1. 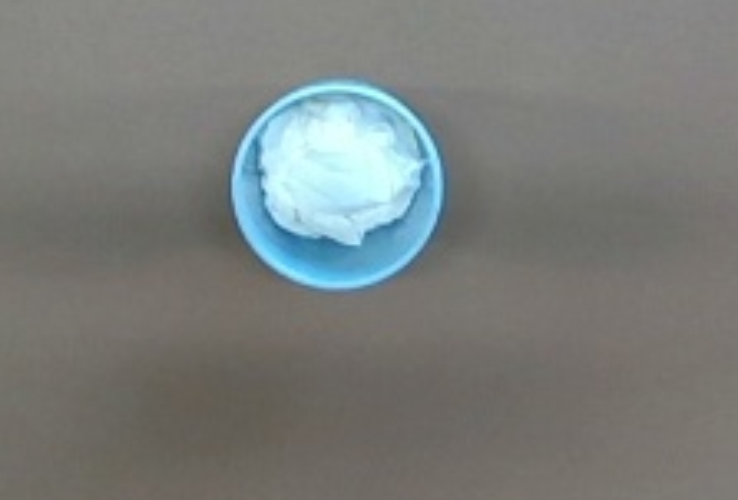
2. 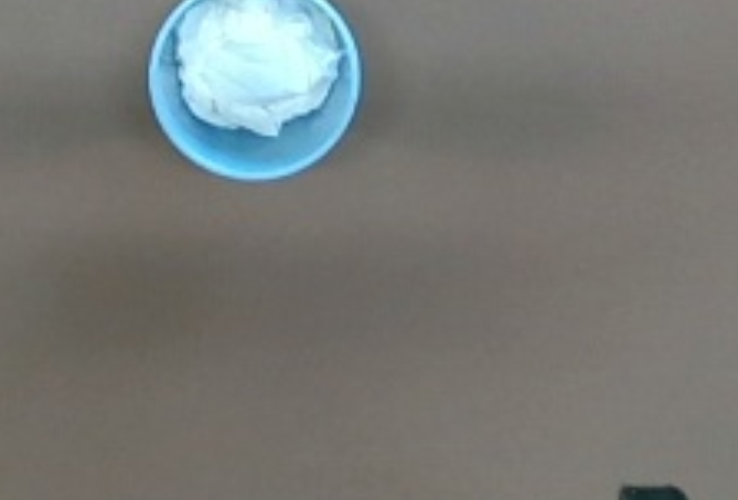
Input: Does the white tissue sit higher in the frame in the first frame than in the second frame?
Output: no
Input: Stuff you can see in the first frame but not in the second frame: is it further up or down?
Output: up
